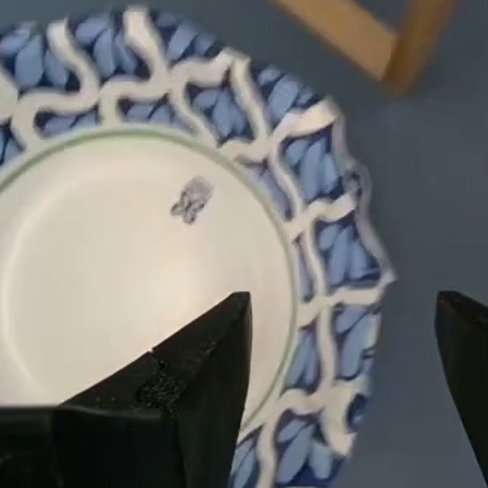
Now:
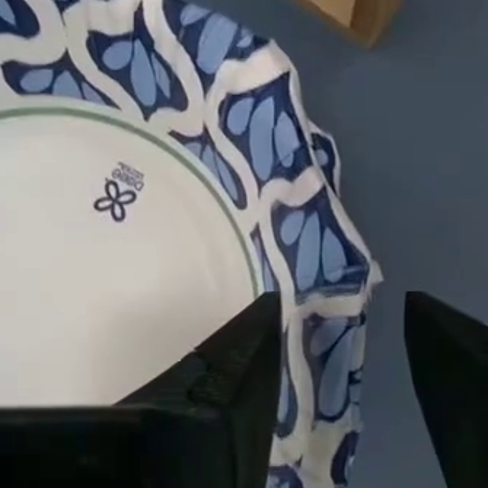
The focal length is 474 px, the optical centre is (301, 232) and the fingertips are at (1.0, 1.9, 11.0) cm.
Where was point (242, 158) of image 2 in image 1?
[292, 182]
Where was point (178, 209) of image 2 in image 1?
[237, 217]
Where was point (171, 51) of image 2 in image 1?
[246, 102]
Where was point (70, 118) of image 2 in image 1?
[159, 140]
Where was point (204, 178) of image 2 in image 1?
[259, 195]
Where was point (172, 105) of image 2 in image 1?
[241, 139]
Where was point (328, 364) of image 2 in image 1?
[348, 340]
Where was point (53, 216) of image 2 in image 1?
[138, 216]
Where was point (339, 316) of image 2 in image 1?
[358, 304]
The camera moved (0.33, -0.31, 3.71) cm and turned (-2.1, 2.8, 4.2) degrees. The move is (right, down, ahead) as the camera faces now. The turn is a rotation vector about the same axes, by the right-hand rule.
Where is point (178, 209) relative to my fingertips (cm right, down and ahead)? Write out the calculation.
Match in image 1: (237, 217)
Lens distortion: small
Corrected for the turn = (237, 217) rotated by (2.1, -2.8, -4.2) degrees = (212, 205)
Shift in x = 212 - 178 = 34 px
Pixels from centre = 212 - 301 = -89 px
Depth = (focal length * move right - pixels from centre * move ahead) / shift = (474 * 0.33 - (-89) * 3.71) / 34 = (156.42 - (-330.19)) / 34 = 486.61 / 34 = 14.3 cm
Right of the camera = (x - centre x) * depth / focal length = (178 - 301) * 14.3 / 474 = -3.7 cm
Down from the camera = (y - centre y) * depth / focal length = (209 - 232) * 14.3 / 474 = -0.7 cm
Offset = (right, down, depth) - fingertips = (-3.7, -0.7, 14.3) - (1.0, 1.9, 11.0) = (-4.7, -2.6, 3.3) cm
Between the fingers? no
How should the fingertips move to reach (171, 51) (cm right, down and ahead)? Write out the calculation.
Match in image 1: (246, 102)
Lens distortion: small
Corrected for the turn = (246, 102) rotated by (2.1, -2.8, -4.2) degrees = (211, 87)
Shift in x = 211 - 171 = 40 px
Pixels from centre = 211 - 301 = -90 px
Depth = (focal length * move right - pixels from centre * move ahead) / shift = (474 * 0.33 - (-90) * 3.71) / 40 = (156.42 - (-333.9)) / 40 = 490.32 / 40 = 12.3 cm
Right of the camera = (x - centre x) * depth / focal length = (171 - 301) * 12.3 / 474 = -3.4 cm
Down from the camera = (y - centre y) * depth / focal length = (51 - 232) * 12.3 / 474 = -4.7 cm
Offset = (right, down, depth) - fingertips = (-3.4, -4.7, 12.3) - (1.0, 1.9, 11.0) = (-4.4, -6.6, 1.3) cm
Between the fingers? no
